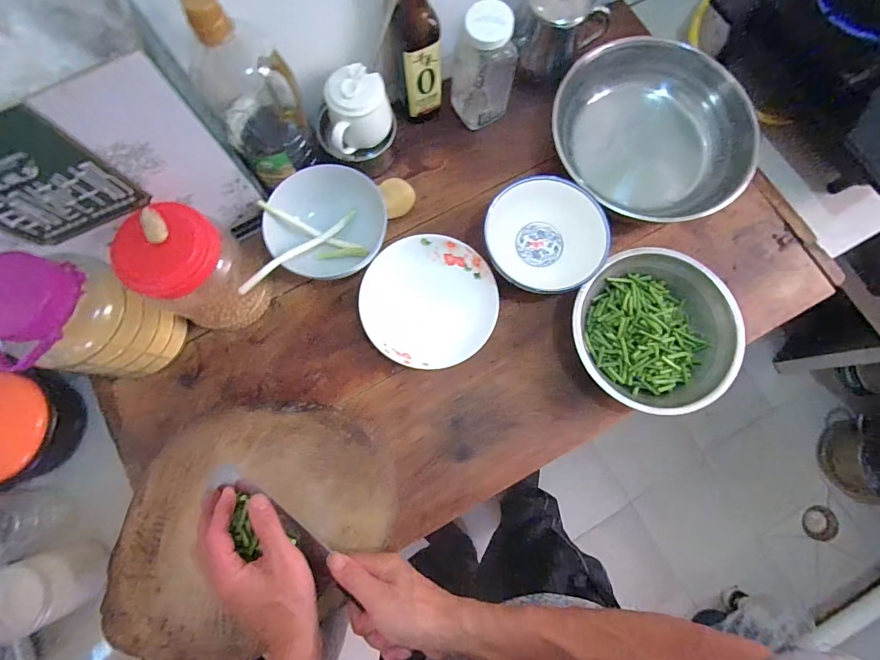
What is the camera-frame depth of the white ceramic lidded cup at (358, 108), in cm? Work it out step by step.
Edge pixels: (352, 63), (352, 154)
Actual size across the line of sight ~ 13.3 cm
Apparent size = 154 - 63 = 91 px
Focal length ~ 400 px
Depth = focal length * actual size / apparent size = 400 * 13.3 / 91 = 58.5 cm
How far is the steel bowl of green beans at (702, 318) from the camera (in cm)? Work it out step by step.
Edge pixels: (571, 328), (745, 328)
Actual size across the line of sight ~ 25.3 cm
Apparent size = 745 - 571 = 174 px
Depth = focal length * actual size / apparent size = 400 * 25.3 / 174 = 58.2 cm
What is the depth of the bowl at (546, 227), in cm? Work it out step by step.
Edge pixels: (483, 234), (610, 234)
Actual size across the line of sight ~ 18.9 cm
Apparent size = 610 - 483 = 127 px
Depth = focal length * actual size / apparent size = 400 * 18.9 / 127 = 59.5 cm
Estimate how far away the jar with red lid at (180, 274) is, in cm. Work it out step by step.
Edge pixels: (119, 226), (269, 305)
Actual size across the line of sight ~ 22.3 cm
Apparent size = sqrt((269 - 119)**2 + (305 - 226)**2) = 170 px
Depth = focal length * actual size / apparent size = 400 * 22.3 / 170 = 52.5 cm
